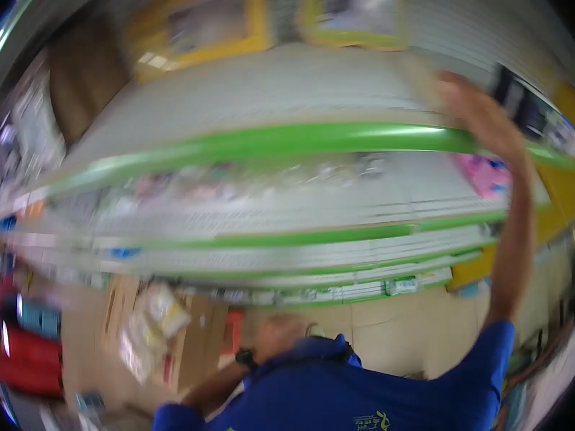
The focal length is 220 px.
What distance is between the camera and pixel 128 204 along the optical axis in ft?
1.73

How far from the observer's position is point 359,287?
1390mm

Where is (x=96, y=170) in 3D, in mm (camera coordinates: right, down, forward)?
(-519, -120, 423)

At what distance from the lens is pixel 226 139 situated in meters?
0.43

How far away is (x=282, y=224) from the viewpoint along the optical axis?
1.600ft

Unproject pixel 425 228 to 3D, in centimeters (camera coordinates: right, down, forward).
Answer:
(33.2, 3.3, 45.8)

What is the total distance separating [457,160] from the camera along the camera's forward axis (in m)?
0.48

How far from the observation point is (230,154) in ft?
1.46

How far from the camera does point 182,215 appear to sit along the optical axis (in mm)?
503

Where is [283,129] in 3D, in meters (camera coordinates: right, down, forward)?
(-0.007, -0.173, 0.423)

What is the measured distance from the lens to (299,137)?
0.43 metres

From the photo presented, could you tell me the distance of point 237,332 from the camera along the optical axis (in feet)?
4.45
